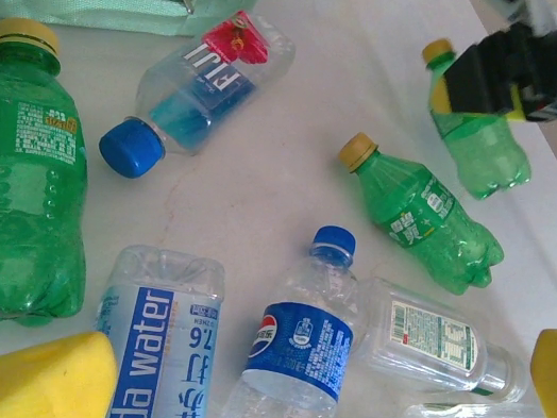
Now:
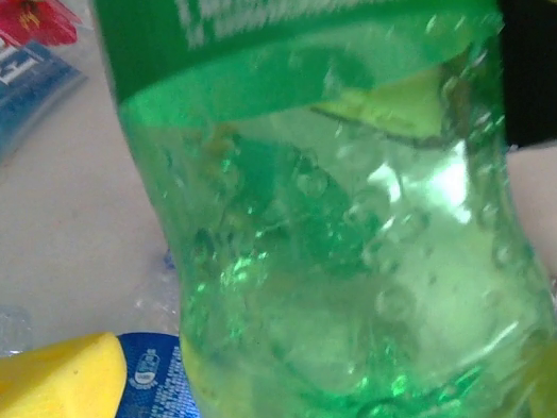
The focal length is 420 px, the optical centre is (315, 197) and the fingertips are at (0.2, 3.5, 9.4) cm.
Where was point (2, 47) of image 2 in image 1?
[219, 62]
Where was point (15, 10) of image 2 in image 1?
[229, 34]
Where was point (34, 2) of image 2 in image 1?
[241, 29]
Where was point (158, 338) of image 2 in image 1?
[311, 310]
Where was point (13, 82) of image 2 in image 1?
[225, 90]
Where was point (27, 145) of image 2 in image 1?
[214, 140]
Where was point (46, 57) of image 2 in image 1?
[245, 73]
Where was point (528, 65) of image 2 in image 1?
out of view
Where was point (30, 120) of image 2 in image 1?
[227, 121]
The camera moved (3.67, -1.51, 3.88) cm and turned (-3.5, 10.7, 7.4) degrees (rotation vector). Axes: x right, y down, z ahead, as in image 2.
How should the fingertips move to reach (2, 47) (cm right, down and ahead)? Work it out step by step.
Same point in image 1: (219, 62)
Lens distortion: small
Without the rotation = (219, 62) rotated by (3.5, -10.7, -7.4) degrees = (108, 43)
Parallax in x = 108 - 2 = 106 px
Pixels from centre = 108 - 315 = -207 px
Depth = (focal length * move right - pixels from centre * move ahead) / parallax = (420 * 3.67 - (-207) * 3.88) / 106 = (1541.4 - (-803.16)) / 106 = 2344.56 / 106 = 22.1 cm
Right of the camera ≈ -16.7 cm
Down from the camera ≈ -8.0 cm
From the fingertips = (right, down, depth) - fingertips = (-16.7, -8.0, 22.1) - (0.2, 3.5, 9.4) = (-16.9, -11.5, 12.7) cm
Between the fingers? no
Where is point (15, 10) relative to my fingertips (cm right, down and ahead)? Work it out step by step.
Same point in image 1: (229, 34)
Lens distortion: small
Without the rotation = (229, 34) rotated by (3.5, -10.7, -7.4) degrees = (115, 11)
Parallax in x = 115 - 15 = 100 px
Pixels from centre = 115 - 315 = -200 px
Depth = (focal length * move right - pixels from centre * move ahead) / parallax = (420 * 3.67 - (-200) * 3.88) / 100 = (1541.4 - (-776)) / 100 = 2317.4 / 100 = 23.2 cm
Right of the camera ≈ -16.8 cm
Down from the camera ≈ -10.5 cm
From the fingertips = (right, down, depth) - fingertips = (-16.8, -10.5, 23.2) - (0.2, 3.5, 9.4) = (-17.0, -14.0, 13.8) cm
Between the fingers? no
